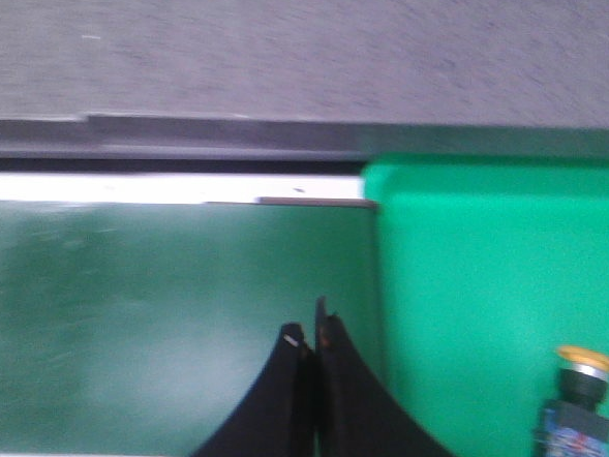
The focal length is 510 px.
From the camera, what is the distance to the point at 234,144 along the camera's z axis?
340mm

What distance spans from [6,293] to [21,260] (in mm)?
20

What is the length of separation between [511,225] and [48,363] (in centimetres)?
32.9

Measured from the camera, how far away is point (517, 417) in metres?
0.346

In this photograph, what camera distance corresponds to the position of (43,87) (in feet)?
1.037

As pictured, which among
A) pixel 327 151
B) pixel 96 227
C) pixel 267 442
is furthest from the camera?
pixel 327 151

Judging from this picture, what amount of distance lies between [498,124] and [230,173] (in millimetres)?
189

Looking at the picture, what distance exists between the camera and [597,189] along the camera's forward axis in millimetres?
393

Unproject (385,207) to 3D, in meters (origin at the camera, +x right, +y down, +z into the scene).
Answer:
(0.062, -0.016, 0.393)

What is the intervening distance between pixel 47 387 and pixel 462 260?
0.286m

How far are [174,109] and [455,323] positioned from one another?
0.794 feet

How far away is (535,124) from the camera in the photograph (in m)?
0.319

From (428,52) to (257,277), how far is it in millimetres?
185

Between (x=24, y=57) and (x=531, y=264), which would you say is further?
(x=531, y=264)

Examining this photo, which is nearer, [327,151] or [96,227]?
[96,227]

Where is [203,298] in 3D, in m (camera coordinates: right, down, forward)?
(-0.059, 0.041, 0.298)

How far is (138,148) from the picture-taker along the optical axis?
34.8 centimetres

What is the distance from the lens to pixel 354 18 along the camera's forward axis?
34.3 cm

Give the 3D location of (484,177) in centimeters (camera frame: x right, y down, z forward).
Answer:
(13.5, -3.8, 38.3)

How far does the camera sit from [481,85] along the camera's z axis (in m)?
0.328

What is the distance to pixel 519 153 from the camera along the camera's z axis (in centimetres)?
34.8

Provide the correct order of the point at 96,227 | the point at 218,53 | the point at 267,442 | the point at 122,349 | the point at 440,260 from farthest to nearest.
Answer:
the point at 440,260, the point at 218,53, the point at 96,227, the point at 122,349, the point at 267,442

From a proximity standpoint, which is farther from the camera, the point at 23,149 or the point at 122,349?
the point at 23,149
